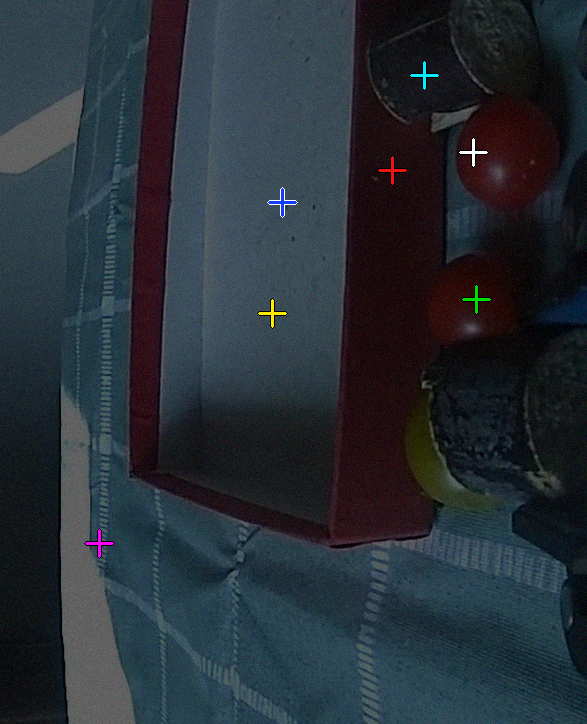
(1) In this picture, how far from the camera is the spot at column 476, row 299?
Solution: 186mm.
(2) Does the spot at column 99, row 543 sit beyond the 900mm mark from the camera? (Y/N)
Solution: N.
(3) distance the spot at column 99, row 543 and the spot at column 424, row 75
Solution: Roughly 409mm.
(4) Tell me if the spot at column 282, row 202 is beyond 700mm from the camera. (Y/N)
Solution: N.
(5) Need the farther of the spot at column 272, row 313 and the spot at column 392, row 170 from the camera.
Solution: It's the spot at column 272, row 313.
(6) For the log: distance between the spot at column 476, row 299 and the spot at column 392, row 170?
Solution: 47mm
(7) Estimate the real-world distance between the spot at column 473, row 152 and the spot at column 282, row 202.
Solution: Estimated: 137mm.
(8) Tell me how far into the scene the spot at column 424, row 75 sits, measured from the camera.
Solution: Approximately 193mm.
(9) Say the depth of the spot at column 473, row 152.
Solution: That's 183mm.
